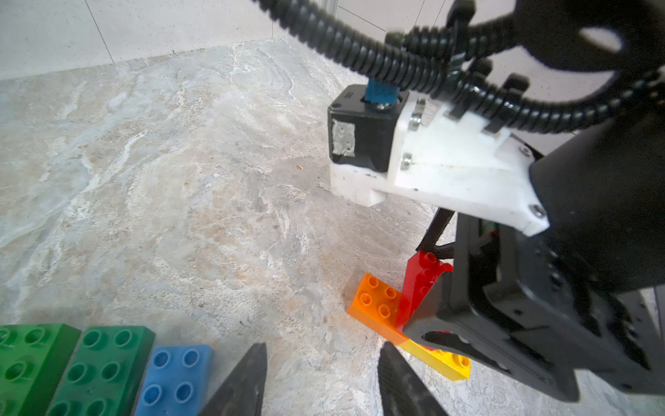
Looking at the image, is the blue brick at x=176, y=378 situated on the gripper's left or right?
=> Should be left.
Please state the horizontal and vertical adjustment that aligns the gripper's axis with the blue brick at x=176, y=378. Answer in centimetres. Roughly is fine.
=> The alignment correction needed for the blue brick at x=176, y=378 in the tool frame is 9 centimetres left and 6 centimetres down.
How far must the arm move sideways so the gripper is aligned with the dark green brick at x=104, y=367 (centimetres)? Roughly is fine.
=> It comes to 13 centimetres left.
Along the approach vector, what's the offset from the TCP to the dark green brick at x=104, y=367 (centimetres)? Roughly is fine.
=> Looks like 2 centimetres.
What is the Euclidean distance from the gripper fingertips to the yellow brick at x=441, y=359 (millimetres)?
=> The fingertips are 120 millimetres from the yellow brick at x=441, y=359.
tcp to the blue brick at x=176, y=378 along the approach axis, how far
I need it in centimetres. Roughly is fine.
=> 2 centimetres more.
